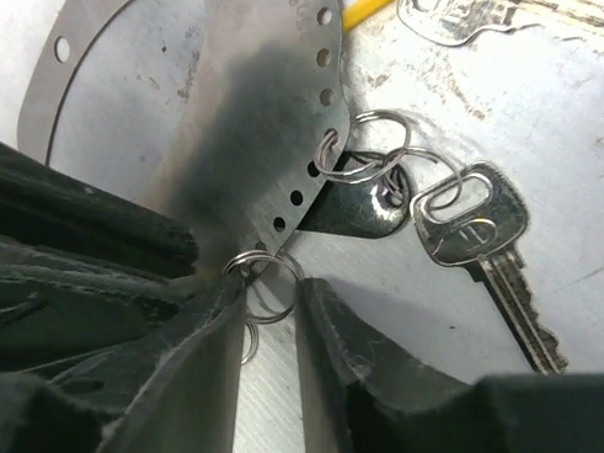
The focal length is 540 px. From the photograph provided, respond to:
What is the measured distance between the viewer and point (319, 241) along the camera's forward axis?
0.485ft

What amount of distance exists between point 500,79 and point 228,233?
88 mm

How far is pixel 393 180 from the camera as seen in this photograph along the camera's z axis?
0.437ft

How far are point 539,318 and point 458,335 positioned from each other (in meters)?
0.020

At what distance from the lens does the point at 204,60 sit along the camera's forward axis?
155 mm

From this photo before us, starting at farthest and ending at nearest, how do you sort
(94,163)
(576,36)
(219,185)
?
(94,163) > (219,185) > (576,36)

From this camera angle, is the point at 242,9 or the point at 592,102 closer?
the point at 592,102

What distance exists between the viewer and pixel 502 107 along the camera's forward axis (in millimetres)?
117

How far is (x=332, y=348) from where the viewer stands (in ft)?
0.316

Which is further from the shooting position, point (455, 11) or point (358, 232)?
point (358, 232)

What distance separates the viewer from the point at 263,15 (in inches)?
5.58

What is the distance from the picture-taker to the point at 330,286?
149mm

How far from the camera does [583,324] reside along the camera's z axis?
0.117 metres

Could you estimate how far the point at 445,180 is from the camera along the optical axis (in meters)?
0.126

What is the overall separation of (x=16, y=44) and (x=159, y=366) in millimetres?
174

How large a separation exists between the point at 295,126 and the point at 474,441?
0.110 meters

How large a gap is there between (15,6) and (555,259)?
20.3 centimetres

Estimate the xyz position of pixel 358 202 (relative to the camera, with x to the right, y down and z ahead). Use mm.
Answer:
(14, -6, 139)

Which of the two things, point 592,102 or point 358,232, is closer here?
point 592,102

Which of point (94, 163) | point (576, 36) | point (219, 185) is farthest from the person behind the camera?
point (94, 163)

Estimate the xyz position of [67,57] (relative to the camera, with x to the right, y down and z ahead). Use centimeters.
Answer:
(-8.4, -6.1, 18.7)

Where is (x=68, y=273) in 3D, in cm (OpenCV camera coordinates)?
(-5.0, 1.0, 11.1)

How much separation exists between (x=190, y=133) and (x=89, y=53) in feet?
0.172
